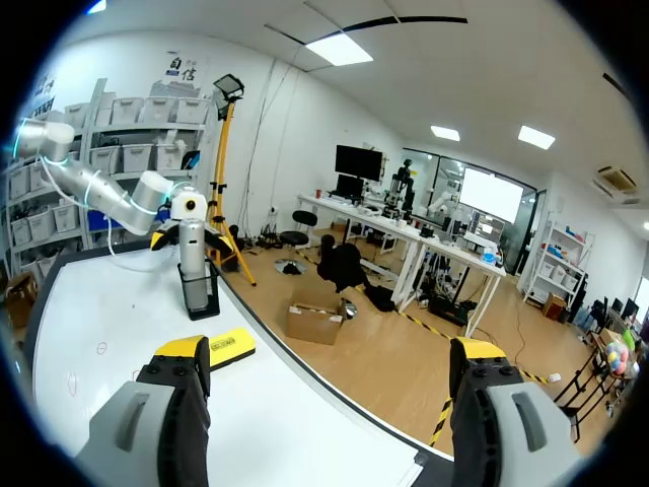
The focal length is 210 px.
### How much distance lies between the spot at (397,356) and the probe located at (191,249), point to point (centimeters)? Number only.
148.5

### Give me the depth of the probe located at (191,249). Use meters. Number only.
0.320

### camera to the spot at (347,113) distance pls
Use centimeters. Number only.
335.2

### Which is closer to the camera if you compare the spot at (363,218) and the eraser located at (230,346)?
eraser located at (230,346)

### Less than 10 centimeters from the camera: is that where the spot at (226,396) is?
No

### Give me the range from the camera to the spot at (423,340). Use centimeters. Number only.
155.3

